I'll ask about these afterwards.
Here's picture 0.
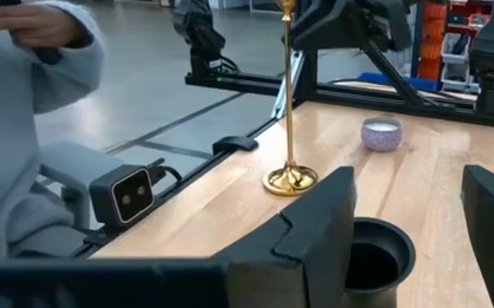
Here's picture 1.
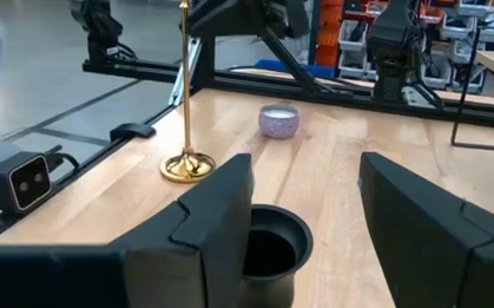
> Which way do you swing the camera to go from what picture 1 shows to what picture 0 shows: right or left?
left
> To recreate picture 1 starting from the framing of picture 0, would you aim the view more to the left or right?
right
